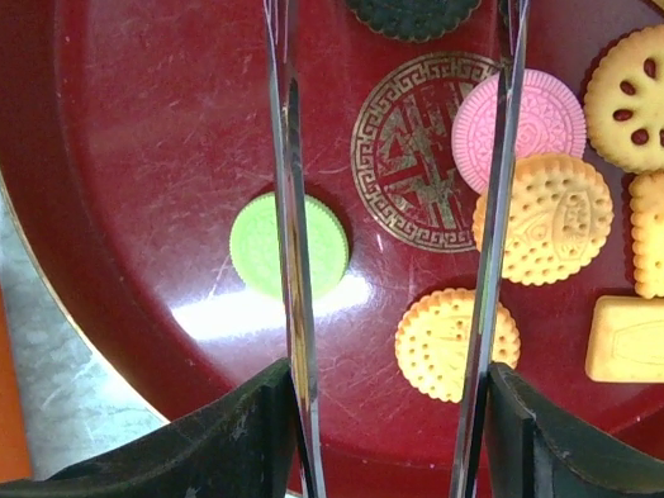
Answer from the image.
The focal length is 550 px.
Relative to the jaws, the side-to-side position of the green cookie @ <252, 240> is 54mm to the left.
The gripper's remaining advance to be level with the red plate @ <122, 81> is 98mm.
The TCP must translate sideways to align with the black cookie @ <409, 24>, by 4mm to the right.
Depth-wise, along the approach, the black cookie @ <409, 24> lies in front of the fingers by 97mm.
